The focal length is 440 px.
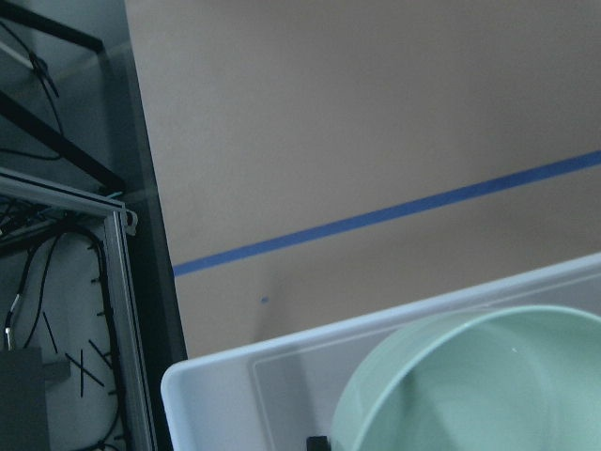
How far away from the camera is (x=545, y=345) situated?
0.599ft

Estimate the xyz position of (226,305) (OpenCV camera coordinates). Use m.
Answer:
(-0.058, 0.060, 0.340)

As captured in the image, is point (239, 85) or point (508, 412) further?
point (239, 85)

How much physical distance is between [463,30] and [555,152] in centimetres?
10.8

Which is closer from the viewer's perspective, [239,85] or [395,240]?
[395,240]

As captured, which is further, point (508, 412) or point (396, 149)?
point (396, 149)

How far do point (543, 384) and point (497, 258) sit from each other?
11.7 centimetres

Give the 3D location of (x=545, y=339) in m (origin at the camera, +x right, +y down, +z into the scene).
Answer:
(0.101, 0.046, 0.181)

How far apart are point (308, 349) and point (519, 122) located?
21.7 cm

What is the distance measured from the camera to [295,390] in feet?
1.046

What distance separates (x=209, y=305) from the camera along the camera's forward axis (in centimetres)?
34.4

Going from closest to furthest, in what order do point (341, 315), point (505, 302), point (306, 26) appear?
point (505, 302), point (341, 315), point (306, 26)

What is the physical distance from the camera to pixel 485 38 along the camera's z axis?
309mm

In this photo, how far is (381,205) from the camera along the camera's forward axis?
317 millimetres

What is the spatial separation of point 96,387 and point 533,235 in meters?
0.941

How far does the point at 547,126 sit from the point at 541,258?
0.089m

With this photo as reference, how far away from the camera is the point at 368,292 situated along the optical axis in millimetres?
312

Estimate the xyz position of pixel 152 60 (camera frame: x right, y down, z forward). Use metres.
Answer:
(-0.129, -0.145, 0.379)

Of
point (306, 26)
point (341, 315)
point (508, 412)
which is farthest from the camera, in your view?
point (306, 26)

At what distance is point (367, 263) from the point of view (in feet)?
1.034

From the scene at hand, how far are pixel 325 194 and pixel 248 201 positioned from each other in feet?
0.203

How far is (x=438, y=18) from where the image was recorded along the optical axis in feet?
1.046

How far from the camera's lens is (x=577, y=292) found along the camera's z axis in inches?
10.91
